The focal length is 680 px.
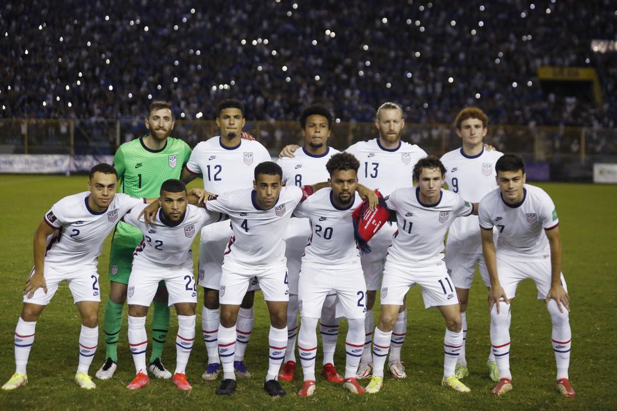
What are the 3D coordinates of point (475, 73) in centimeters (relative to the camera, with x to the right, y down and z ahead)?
(881, -698, 3612)

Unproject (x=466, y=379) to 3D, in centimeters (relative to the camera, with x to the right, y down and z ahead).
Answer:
(141, 155, 610)

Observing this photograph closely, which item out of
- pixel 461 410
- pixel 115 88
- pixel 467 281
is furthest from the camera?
pixel 115 88

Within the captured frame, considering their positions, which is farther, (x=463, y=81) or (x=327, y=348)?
(x=463, y=81)

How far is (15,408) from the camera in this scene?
5.12 m

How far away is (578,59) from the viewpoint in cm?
3866

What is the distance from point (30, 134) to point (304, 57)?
48.7 feet

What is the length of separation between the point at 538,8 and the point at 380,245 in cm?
3852

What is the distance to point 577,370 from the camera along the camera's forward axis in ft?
20.4

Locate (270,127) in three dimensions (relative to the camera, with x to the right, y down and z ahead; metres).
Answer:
(-1.56, -3.25, 28.44)

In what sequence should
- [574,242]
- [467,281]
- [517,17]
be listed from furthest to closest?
[517,17] → [574,242] → [467,281]

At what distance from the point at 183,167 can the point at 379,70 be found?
30.7m

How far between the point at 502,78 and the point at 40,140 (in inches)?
912

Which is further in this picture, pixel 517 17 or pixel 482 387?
pixel 517 17

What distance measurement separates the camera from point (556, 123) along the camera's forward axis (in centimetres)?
3272

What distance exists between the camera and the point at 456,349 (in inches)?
227

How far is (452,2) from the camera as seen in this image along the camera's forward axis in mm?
40625

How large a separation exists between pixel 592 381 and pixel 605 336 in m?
1.62

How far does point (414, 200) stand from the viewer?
577cm

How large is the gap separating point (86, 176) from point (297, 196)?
22918 millimetres

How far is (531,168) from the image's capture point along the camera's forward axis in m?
28.2

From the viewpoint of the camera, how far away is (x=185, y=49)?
117 ft

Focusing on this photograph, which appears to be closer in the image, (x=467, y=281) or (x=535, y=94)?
(x=467, y=281)
